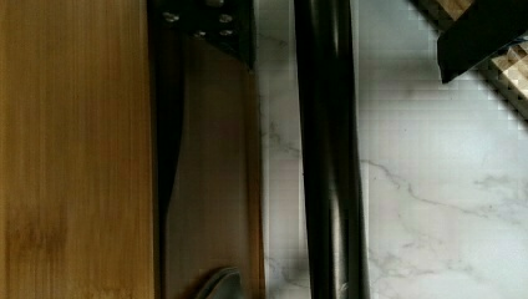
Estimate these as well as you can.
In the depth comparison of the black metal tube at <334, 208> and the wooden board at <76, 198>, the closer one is the wooden board.
